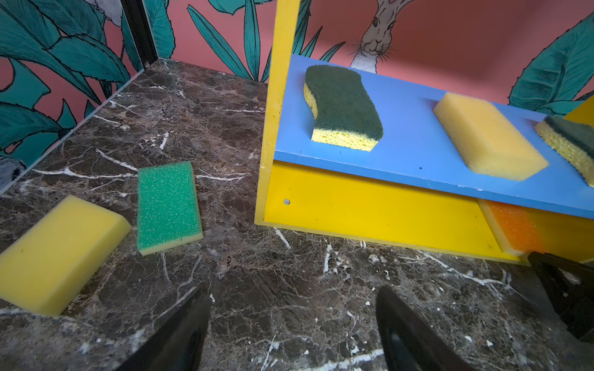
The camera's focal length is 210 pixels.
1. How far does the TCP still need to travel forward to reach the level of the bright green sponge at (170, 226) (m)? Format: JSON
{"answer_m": 0.147}
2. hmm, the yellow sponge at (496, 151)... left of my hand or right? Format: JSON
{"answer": "right"}
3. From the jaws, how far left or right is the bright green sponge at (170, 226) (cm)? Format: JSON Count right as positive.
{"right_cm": -14.6}
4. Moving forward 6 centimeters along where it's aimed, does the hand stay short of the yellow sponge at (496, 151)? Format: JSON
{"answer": true}
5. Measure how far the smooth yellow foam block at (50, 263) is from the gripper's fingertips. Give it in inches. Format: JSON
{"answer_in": 10.3}
